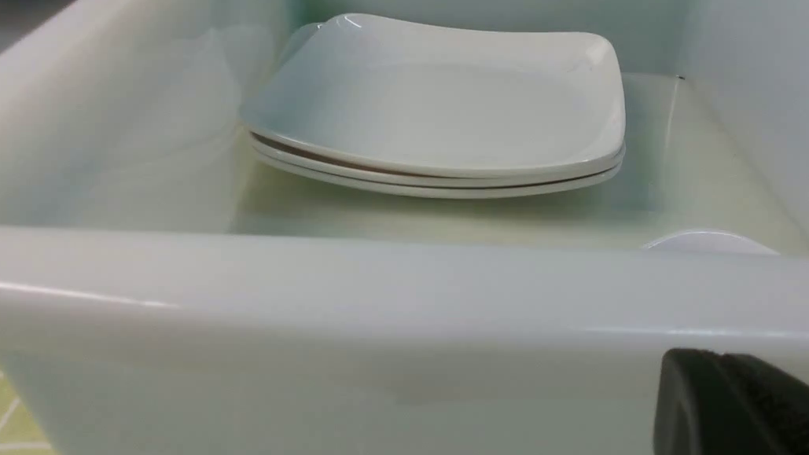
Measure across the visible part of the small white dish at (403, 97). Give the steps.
Real size ~ 23.5 cm
Edges: (268, 84), (624, 114)
Size in pixels = sqrt((624 - 268)**2 + (114 - 84)**2) = 357 px
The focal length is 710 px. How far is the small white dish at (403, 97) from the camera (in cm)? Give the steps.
Distance from the camera = focal length * real size / size in pixels = 710 * 23.5 / 357 = 46.7 cm
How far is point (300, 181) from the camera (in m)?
0.436
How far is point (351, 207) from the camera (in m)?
0.417
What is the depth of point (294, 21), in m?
0.570
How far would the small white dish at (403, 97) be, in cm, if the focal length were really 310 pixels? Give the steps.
Distance from the camera = focal length * real size / size in pixels = 310 * 23.5 / 357 = 20.4 cm
